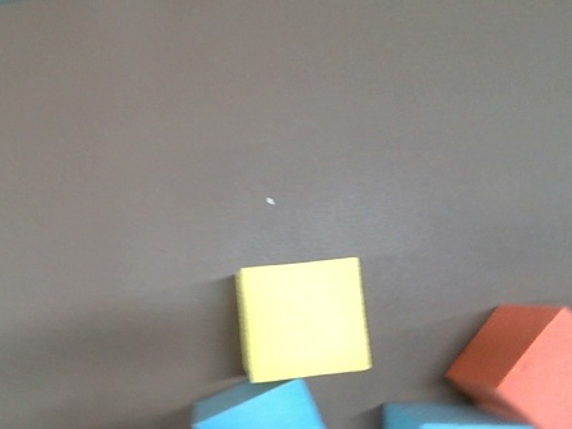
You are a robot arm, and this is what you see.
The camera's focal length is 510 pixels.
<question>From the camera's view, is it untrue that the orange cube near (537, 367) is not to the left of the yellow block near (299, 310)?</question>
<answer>No.</answer>
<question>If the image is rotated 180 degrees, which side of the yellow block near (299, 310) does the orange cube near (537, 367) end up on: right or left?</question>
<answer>Left.</answer>
